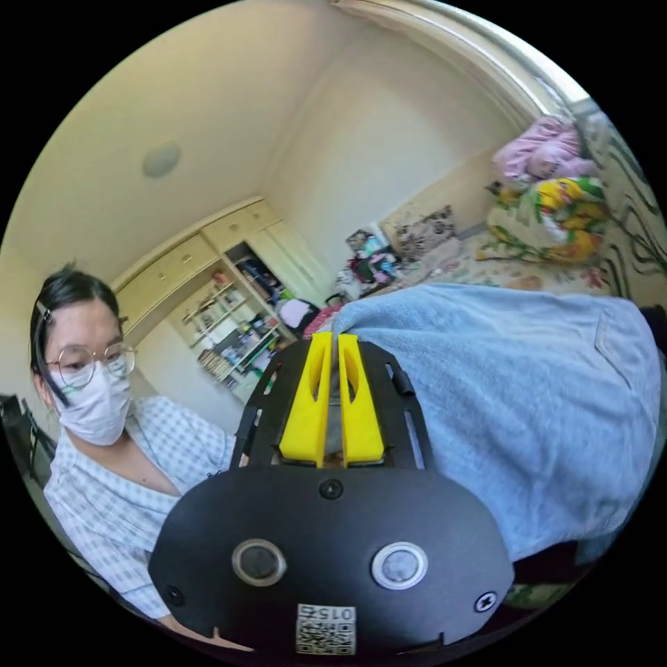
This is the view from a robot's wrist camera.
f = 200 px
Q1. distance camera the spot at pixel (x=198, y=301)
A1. 2.80 meters

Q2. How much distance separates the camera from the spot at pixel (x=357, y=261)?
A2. 2.48 meters

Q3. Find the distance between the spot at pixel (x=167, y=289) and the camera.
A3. 2.19 meters

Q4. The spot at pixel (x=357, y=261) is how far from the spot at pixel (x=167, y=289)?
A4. 2.77 meters

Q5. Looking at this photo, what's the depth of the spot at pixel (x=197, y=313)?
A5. 2.75 meters

